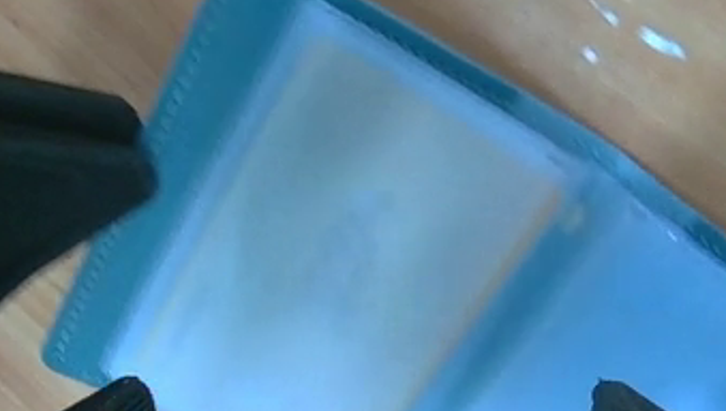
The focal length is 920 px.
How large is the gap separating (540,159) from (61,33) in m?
0.127

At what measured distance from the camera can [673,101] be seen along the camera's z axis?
171mm

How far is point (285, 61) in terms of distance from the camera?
0.171 metres

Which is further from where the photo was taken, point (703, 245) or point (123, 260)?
point (123, 260)

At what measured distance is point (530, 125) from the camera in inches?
6.74

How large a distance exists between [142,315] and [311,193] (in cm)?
4.9

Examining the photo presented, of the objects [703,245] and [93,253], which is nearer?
[703,245]

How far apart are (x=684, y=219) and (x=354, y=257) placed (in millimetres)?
63

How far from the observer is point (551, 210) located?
0.558 feet

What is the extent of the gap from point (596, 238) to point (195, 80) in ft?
0.261

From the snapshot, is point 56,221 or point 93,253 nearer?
point 56,221

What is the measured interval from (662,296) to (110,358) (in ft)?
0.389

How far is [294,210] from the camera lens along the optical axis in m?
0.181

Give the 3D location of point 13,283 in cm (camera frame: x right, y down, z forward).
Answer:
(-6.2, 1.4, 16.7)

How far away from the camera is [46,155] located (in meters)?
0.158

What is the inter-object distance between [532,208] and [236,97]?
0.192 feet

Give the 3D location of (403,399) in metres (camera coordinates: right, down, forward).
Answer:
(0.009, 0.040, 0.188)

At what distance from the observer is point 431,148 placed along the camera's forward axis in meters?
0.171

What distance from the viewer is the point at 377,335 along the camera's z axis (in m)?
0.185

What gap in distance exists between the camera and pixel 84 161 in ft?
0.540

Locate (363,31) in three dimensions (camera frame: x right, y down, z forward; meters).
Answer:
(0.000, -0.031, 0.166)
